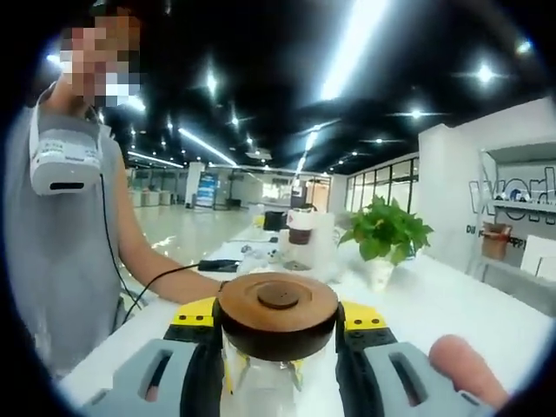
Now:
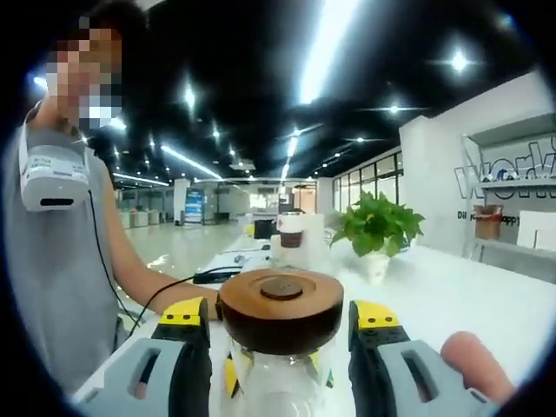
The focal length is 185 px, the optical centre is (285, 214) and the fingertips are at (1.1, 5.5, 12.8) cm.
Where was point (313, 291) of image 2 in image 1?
[309, 301]
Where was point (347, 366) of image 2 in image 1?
[334, 367]
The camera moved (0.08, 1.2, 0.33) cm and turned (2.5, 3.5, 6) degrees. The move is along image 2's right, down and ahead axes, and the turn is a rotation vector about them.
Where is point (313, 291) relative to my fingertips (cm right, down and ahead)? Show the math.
Match in image 1: (309, 301)
Lens distortion: too large to triangulate
Estimated depth ≈ 10.6 cm
Right of the camera ≈ 1.8 cm
Down from the camera ≈ 4.8 cm
Offset = (right, down, depth) − fingertips = (1.8, 4.8, 10.6) − (1.1, 5.5, 12.8) = (0.7, -0.7, -2.2) cm
Between the fingers? yes
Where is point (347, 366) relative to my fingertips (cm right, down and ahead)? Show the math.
Match in image 1: (334, 367)
Lens distortion: too large to triangulate
Estimated depth ≈ 19.4 cm
Right of the camera ≈ 9.2 cm
Down from the camera ≈ 22.8 cm
Offset = (right, down, depth) − fingertips = (9.2, 22.8, 19.4) − (1.1, 5.5, 12.8) = (8.1, 17.3, 6.6) cm
Between the fingers? no
